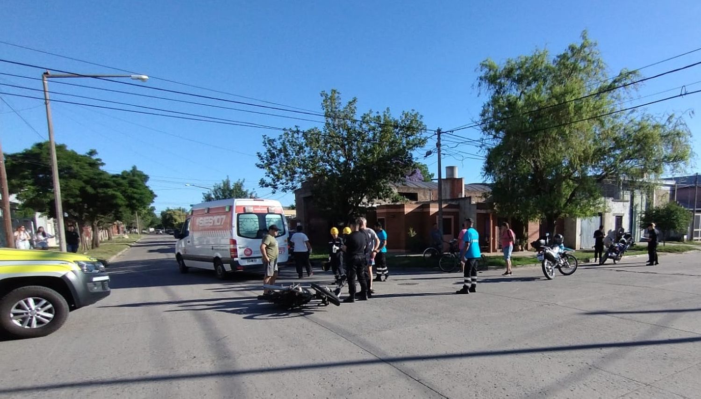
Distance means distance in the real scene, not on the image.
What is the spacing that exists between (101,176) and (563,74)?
87.0 feet

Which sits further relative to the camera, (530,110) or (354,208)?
(354,208)

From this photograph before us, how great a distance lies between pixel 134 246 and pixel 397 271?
34.2m

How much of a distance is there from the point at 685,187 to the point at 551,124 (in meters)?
29.8

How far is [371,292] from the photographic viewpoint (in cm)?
856

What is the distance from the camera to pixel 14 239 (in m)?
14.4

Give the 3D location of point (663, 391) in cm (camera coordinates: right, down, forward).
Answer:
(304, 186, 371)

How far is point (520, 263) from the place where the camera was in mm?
15430

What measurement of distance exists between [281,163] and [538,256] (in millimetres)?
11656

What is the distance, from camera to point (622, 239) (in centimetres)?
1552

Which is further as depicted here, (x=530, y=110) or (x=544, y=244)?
(x=530, y=110)

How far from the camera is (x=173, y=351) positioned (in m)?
5.05

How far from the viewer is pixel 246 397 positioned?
3.67 m

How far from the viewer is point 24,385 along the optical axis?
407 cm

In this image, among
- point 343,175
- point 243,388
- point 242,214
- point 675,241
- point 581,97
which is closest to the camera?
point 243,388

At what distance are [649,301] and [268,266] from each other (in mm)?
7923

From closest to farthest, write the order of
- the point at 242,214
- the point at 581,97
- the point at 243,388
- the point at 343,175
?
the point at 243,388 < the point at 242,214 < the point at 581,97 < the point at 343,175

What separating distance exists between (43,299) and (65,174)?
2156 cm

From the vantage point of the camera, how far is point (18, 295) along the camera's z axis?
18.1 ft

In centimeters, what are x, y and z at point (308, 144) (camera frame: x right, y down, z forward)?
(-195, -255, 1780)

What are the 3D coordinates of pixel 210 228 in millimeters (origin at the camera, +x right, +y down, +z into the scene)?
(-4581, 960, 12469)

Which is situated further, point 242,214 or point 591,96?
point 591,96

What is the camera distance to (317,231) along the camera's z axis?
98.6 ft
